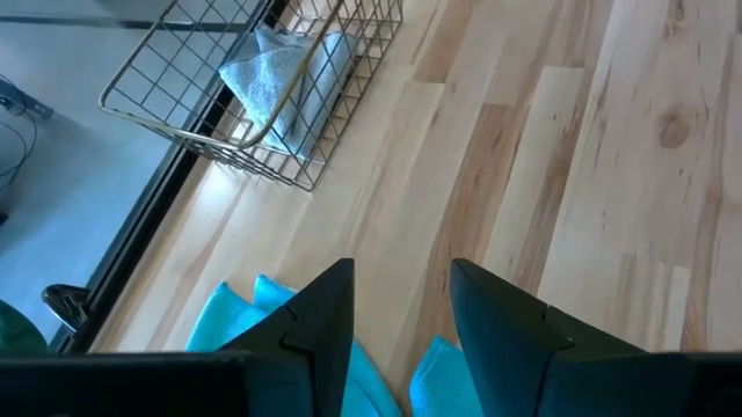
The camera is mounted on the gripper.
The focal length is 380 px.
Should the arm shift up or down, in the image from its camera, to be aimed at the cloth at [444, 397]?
down
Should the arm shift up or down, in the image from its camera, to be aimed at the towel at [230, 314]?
down
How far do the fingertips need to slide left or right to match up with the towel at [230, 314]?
left 146 millimeters
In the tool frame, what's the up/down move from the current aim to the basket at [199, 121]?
up 2 millimeters
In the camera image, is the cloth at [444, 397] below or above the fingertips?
below
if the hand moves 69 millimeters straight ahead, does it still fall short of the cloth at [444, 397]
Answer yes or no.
yes
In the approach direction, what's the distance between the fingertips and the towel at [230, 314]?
201 millimeters
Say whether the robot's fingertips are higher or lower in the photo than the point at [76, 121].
lower
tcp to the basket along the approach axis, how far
383 millimeters
